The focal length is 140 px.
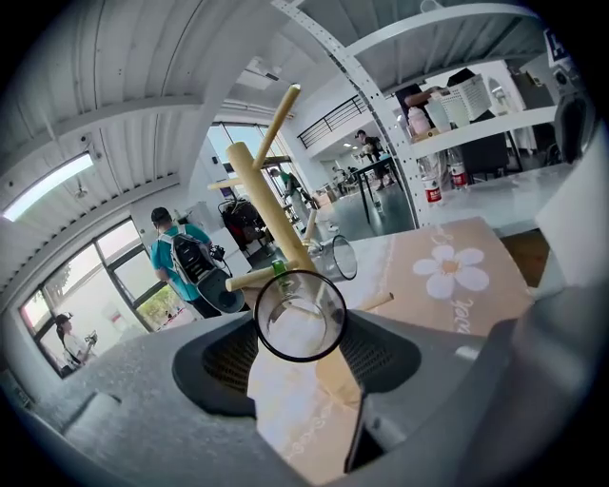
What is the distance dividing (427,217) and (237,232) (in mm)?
3237

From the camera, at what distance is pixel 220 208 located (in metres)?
3.012

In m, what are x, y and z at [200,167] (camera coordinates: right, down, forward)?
(-2.478, -1.783, 2.831)

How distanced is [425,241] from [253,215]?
3.070 meters

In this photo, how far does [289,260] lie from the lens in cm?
13.4

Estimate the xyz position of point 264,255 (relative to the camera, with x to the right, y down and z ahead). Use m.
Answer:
(-0.903, 0.335, 3.297)

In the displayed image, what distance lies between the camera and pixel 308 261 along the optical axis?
5.46 inches

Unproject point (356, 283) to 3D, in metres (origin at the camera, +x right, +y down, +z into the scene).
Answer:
(0.146, 0.116, 0.368)

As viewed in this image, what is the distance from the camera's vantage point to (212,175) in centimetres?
306.0

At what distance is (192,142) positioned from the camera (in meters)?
1.758

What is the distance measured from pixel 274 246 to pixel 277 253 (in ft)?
1.811

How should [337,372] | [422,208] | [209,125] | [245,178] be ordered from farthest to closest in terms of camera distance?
[209,125], [422,208], [337,372], [245,178]

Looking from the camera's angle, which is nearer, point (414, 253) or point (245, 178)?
point (245, 178)

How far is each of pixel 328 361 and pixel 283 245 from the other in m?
0.227

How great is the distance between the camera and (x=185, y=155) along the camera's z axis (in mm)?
1986

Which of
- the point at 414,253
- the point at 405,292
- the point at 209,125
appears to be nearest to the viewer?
the point at 405,292

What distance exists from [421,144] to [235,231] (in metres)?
3.284

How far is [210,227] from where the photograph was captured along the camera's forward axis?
2.553 meters

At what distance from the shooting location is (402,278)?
29.5cm

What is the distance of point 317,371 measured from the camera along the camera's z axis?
0.197 m

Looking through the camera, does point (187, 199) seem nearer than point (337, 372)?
No

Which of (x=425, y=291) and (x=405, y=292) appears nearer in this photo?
(x=425, y=291)

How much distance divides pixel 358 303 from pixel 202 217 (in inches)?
120.28
